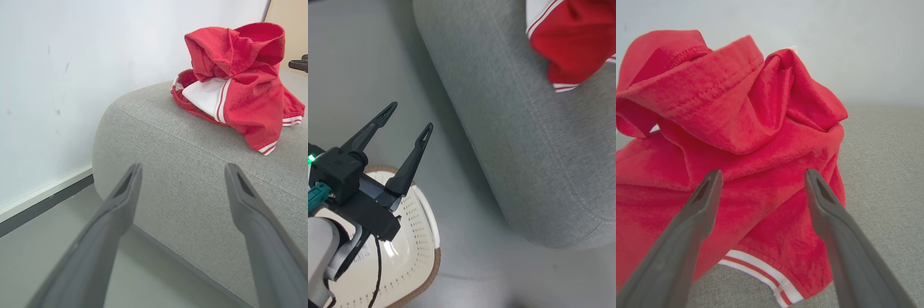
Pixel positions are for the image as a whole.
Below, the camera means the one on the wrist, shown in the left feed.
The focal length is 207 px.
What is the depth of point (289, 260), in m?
0.064
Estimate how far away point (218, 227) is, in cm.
31.6
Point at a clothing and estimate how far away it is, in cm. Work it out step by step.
Location: (245, 98)
Opposite edges: (217, 122), (274, 23)
Apparent size = √((274 − 217)² + (122 − 23)²) = 114 px
True size ≈ 16.5 cm
Distance from the camera = focal length × true size / apparent size = 207 × 16.5 / 114 = 30.0 cm
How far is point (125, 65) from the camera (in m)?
0.537
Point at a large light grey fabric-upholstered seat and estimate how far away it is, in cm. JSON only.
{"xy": [292, 193], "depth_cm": 28.0}
